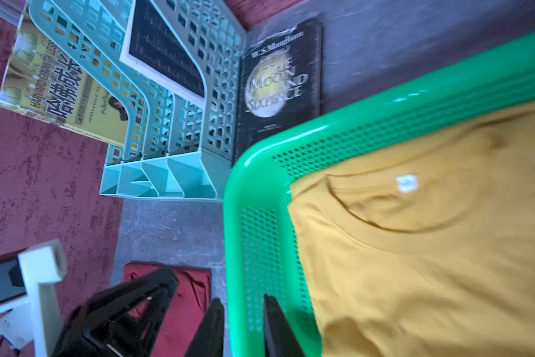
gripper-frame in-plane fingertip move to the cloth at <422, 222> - 0.18 meters to the right and 0.04 meters down
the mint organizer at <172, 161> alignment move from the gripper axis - 0.13 meters to the left and 0.05 meters down
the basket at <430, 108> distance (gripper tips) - 0.22 meters
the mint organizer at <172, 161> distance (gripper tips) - 0.33 meters
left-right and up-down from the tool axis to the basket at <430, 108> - 0.16 meters to the right and 0.06 meters up
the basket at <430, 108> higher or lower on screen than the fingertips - higher
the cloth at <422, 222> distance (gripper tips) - 0.22 meters
